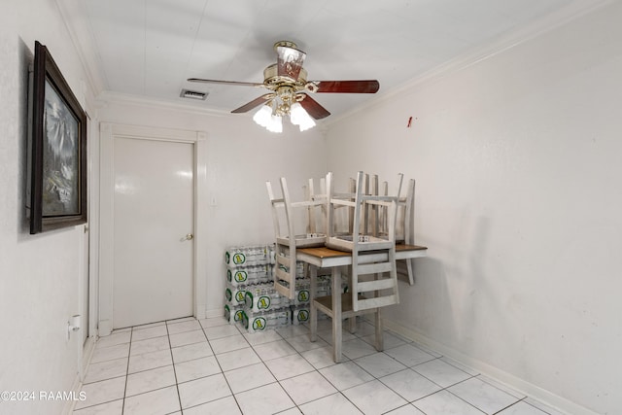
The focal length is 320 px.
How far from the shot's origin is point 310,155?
4.31m

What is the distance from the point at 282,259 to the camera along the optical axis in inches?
107

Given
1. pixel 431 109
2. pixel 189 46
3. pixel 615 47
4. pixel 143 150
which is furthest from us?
pixel 143 150

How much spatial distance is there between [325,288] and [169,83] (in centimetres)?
265

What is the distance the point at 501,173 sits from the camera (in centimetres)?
227

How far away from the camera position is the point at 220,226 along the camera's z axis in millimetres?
3727

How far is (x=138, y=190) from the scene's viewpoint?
11.3ft

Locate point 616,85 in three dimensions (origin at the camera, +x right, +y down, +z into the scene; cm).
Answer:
(167, -67, 173)

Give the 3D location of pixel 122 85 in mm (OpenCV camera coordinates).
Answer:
(-1801, -1173, 3023)

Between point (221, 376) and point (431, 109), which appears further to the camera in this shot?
point (431, 109)

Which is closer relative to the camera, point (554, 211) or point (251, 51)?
point (554, 211)

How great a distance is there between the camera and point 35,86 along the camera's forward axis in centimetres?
125

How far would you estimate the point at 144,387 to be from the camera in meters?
2.23

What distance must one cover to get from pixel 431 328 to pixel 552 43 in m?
2.32

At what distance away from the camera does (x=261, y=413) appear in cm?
194

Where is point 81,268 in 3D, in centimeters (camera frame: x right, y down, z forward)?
(-167, 45, 230)

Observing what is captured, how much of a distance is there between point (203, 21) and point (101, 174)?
204 cm

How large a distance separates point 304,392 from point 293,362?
442mm

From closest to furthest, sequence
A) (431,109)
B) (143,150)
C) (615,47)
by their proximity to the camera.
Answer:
(615,47) < (431,109) < (143,150)

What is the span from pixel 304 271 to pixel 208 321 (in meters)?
1.28

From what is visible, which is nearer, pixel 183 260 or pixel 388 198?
pixel 388 198

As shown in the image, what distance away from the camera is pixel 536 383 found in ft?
6.74

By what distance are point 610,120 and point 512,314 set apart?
133 centimetres
